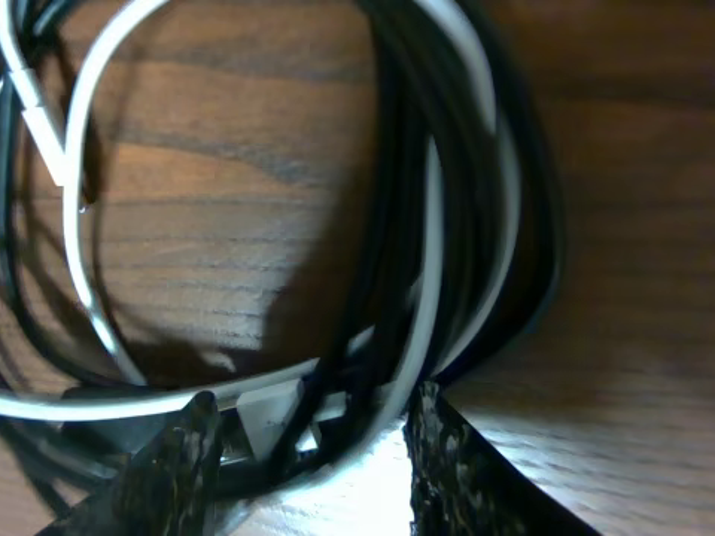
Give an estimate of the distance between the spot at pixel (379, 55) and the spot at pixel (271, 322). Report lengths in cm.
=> approximately 5.9 cm
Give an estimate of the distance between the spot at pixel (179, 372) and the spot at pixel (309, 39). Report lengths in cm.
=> approximately 8.2 cm
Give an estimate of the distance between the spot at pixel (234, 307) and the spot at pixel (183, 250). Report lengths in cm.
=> approximately 1.8 cm
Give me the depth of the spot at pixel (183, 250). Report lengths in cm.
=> approximately 10.8 cm
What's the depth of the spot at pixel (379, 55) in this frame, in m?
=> approximately 0.089 m
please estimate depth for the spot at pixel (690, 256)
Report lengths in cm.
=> approximately 8.8 cm
